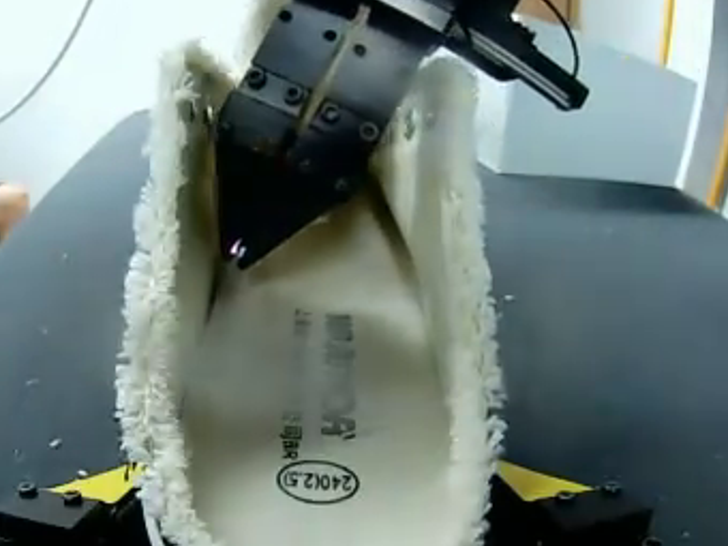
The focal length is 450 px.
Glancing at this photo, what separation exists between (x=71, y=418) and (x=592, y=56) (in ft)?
1.51

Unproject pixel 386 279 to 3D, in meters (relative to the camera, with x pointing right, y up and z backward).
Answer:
(0.007, -0.002, -0.142)

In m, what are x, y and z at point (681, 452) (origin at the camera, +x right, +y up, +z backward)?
(0.120, -0.063, -0.127)

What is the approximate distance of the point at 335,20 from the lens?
0.12 meters

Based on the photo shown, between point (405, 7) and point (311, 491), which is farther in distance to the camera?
point (405, 7)

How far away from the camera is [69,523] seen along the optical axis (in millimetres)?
56

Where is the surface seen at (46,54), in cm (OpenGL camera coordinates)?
(-102.3, 75.8, -109.8)

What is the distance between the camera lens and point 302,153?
0.12 metres

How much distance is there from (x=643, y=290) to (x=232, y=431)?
23.9cm

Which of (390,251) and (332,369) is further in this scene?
(390,251)

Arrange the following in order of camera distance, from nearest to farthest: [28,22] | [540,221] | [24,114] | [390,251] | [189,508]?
[189,508] < [390,251] < [540,221] < [28,22] < [24,114]

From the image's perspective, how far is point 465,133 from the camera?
10.5 centimetres

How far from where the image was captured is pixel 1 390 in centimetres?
12.3

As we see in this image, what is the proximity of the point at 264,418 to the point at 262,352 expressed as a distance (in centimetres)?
2.2

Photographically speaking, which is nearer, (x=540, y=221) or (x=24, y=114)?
(x=540, y=221)

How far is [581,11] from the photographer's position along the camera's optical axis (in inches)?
54.55

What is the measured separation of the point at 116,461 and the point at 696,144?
181.2cm

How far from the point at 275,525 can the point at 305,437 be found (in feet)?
0.08

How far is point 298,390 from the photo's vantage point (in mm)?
108

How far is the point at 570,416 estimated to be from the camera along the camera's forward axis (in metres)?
0.14

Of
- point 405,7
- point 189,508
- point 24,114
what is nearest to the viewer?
point 189,508

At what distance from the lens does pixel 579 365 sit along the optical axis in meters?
0.17

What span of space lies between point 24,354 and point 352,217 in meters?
0.14
